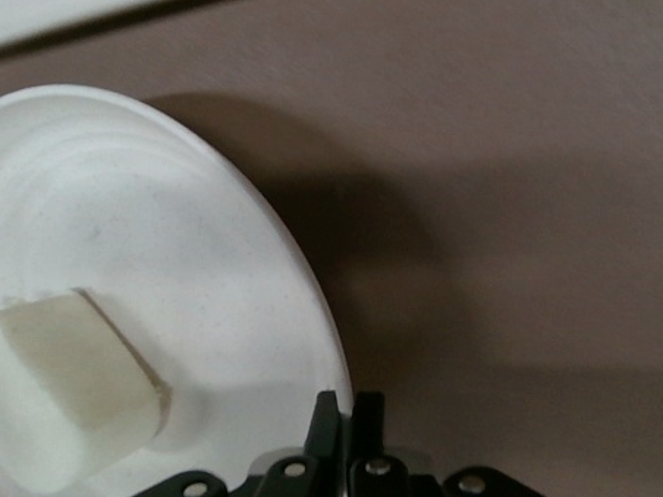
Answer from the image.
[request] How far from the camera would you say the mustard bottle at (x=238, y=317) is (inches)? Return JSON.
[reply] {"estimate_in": null}
[request] What depth would a depth sensor at the camera report for point (x=59, y=76) (inches)? Return JSON.
[reply] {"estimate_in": 8.3}
[request] Let me know the depth of point (x=506, y=226). (in inches) Return JSON.
[reply] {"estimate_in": 6.3}
[request] Where in the image do you see the plate, and how far from the camera (in inches)? Return JSON.
[reply] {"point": [137, 217], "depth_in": 7.7}
